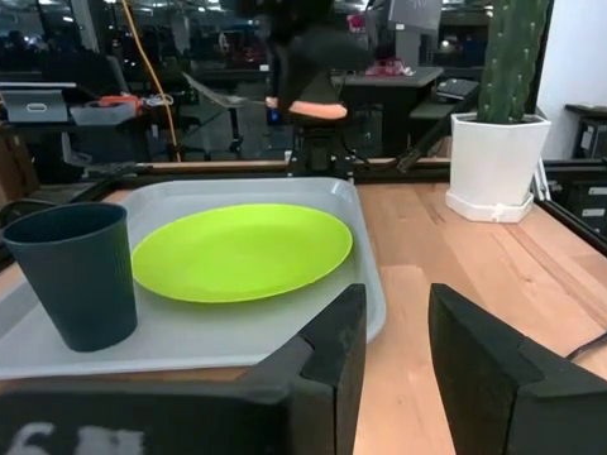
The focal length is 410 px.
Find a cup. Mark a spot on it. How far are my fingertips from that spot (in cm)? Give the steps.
Where the fingertips would meet: pixel (396, 303), depth: about 11.0 cm
Cup: pixel (81, 240), depth: about 29.1 cm
Ahead = object depth - fingertip depth = 29.1 - 11.0 = 18.1 cm
Right of the fingertips: about -20.9 cm
Down from the fingertips: about -1.2 cm
Straight-line distance = sqrt(ahead^2 + right^2 + down^2) = sqrt(18.1^2 + (-20.9)^2 + (-1.2)^2) = 27.7 cm
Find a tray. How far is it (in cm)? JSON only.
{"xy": [191, 335], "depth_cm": 35.3}
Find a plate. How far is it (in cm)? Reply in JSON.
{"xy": [238, 253], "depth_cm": 48.8}
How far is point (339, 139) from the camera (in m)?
0.730
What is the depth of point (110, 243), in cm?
31.1
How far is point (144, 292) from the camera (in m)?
0.415
